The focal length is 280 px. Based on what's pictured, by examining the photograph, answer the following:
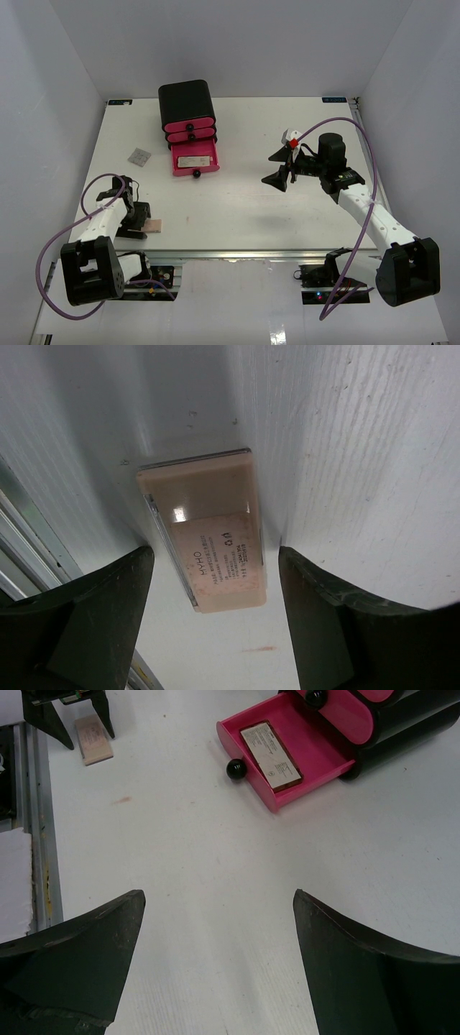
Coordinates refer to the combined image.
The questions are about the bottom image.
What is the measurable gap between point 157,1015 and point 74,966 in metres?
0.257

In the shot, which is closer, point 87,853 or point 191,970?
point 191,970

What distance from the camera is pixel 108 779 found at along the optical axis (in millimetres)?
442

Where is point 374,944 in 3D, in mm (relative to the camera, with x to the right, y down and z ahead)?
(41, 22, 79)

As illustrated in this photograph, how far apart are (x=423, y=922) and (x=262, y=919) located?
0.631 ft

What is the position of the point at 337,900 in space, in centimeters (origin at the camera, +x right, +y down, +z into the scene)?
(13.3, 4.2, 34.9)

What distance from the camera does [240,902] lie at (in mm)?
353

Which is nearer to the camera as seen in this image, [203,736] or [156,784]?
[156,784]

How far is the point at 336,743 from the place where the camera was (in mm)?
422

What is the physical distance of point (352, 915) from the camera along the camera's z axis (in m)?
0.341

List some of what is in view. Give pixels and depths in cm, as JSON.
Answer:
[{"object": "open drawer", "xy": [324, 758], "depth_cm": 42.3}, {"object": "compact", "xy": [269, 755], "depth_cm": 42.0}]

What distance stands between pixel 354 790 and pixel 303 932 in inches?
13.79

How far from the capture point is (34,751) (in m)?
0.482

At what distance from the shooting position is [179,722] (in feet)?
1.606

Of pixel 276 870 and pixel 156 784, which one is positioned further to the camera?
pixel 156 784

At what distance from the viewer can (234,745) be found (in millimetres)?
408

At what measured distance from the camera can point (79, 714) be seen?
1.664 ft

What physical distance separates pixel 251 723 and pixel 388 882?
319 millimetres
